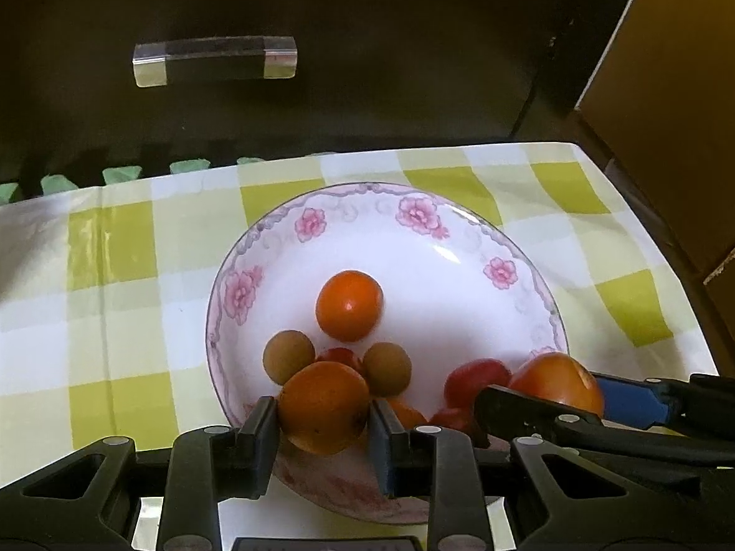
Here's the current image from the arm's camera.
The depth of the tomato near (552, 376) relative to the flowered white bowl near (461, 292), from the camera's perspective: closer.
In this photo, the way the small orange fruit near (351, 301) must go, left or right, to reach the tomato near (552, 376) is right.
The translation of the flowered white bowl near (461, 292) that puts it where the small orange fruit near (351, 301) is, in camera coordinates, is 6.6 cm to the left, 0.5 cm down and 4.1 cm back.
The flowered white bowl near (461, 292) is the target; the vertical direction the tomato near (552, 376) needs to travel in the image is up.
